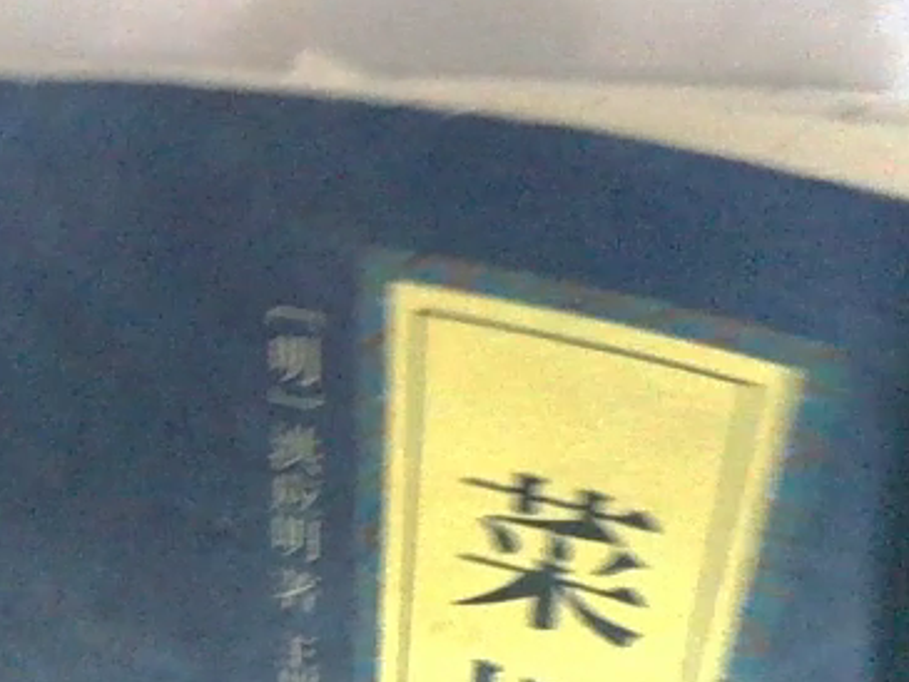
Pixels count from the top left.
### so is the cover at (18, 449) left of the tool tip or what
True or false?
True

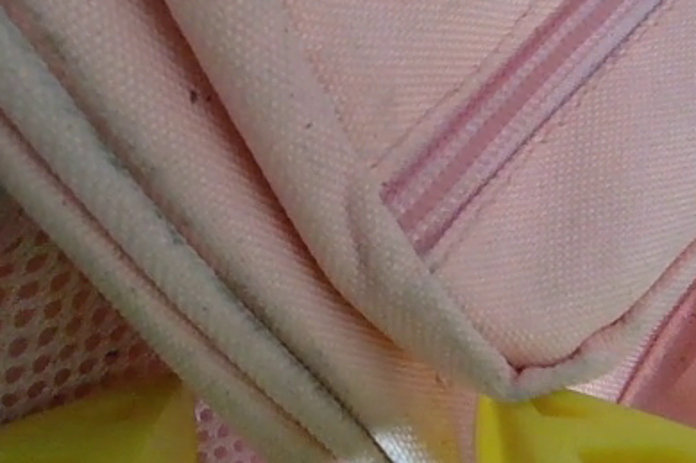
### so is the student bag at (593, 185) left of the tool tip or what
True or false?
False

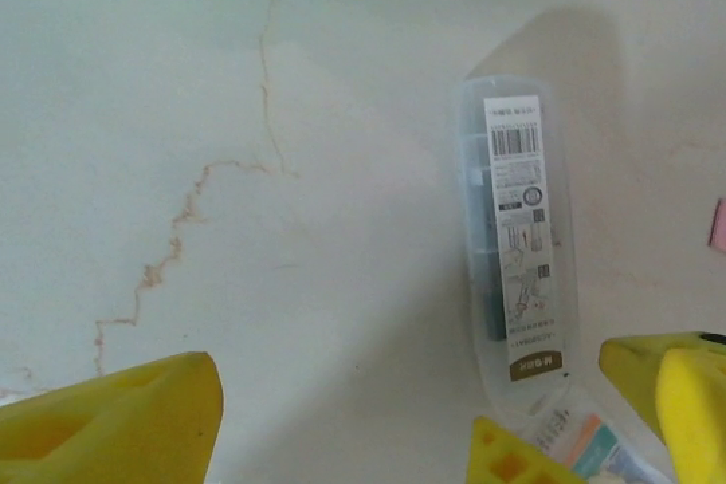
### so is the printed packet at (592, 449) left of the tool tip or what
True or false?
False

